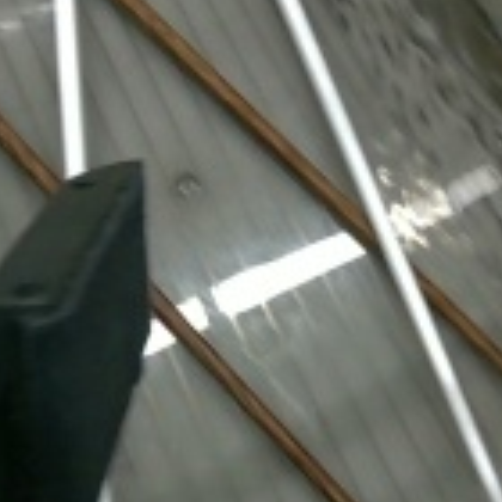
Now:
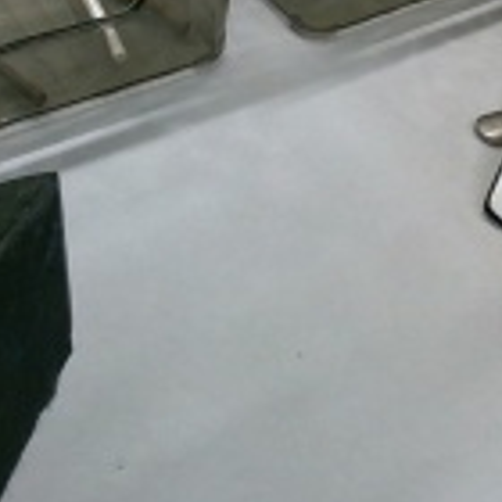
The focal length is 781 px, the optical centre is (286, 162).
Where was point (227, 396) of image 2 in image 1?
out of view
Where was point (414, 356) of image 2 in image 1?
out of view
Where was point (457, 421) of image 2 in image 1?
out of view
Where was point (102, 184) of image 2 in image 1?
out of view
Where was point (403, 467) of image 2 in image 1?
out of view
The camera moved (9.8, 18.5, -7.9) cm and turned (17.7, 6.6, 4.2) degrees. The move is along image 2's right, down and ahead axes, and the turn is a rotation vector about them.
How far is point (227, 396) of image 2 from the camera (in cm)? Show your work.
Same point in image 1: out of view, so can't triangulate
Depth ≈ 19.0 cm
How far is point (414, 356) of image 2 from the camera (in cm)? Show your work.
Same point in image 1: out of view, so can't triangulate
Depth ≈ 20.4 cm
